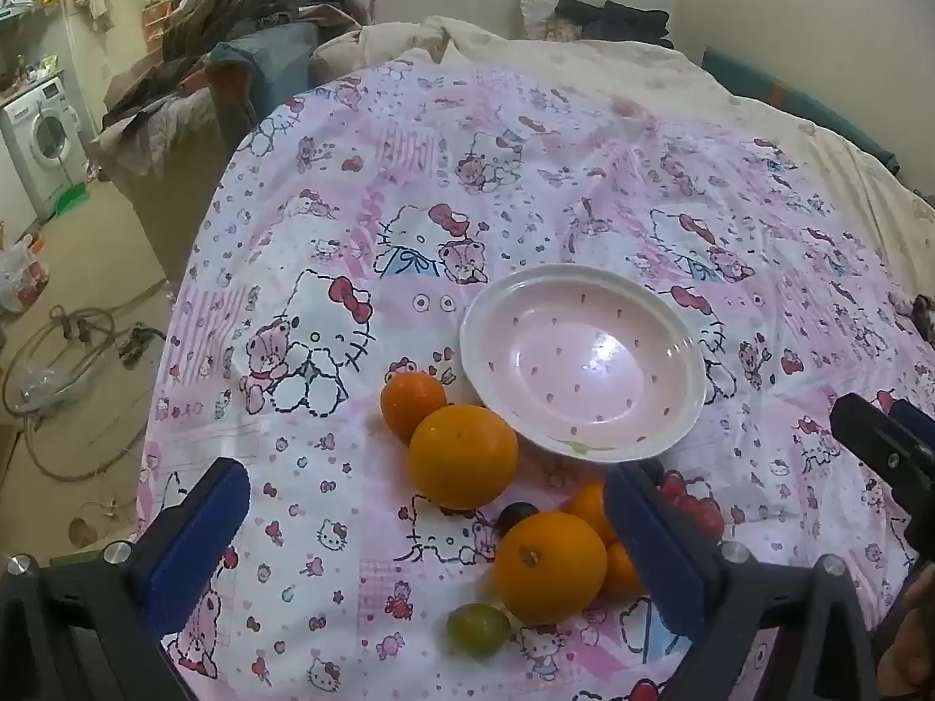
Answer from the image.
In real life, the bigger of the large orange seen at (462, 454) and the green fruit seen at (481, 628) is the large orange.
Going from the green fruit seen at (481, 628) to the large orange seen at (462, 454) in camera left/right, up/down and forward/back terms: 0.3 inches to the left, 3.3 inches up and 2.0 inches forward.
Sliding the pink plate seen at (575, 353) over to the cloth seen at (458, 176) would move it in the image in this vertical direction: up.
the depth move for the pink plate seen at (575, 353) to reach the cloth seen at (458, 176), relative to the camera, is farther
